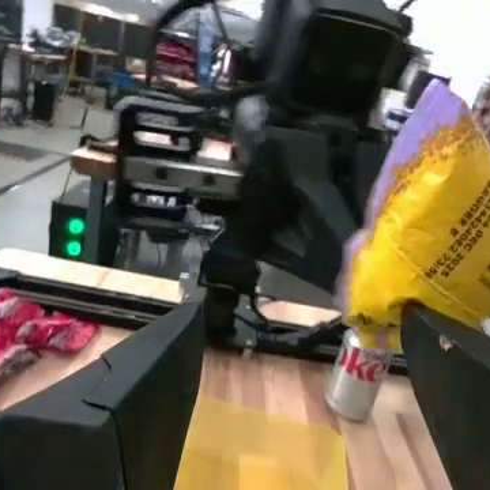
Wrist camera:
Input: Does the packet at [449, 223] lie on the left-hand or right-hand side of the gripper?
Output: Confirmed: right.
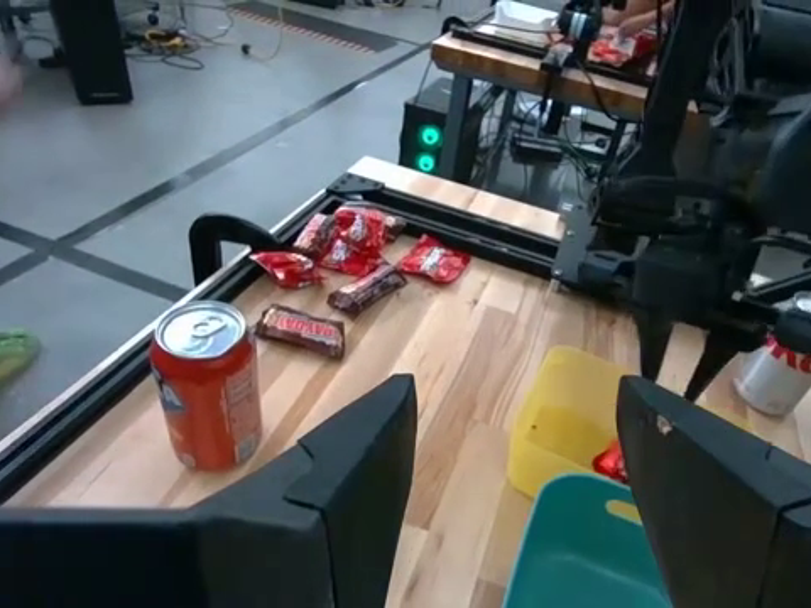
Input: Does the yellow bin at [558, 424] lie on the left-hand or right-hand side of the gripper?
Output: Confirmed: right.
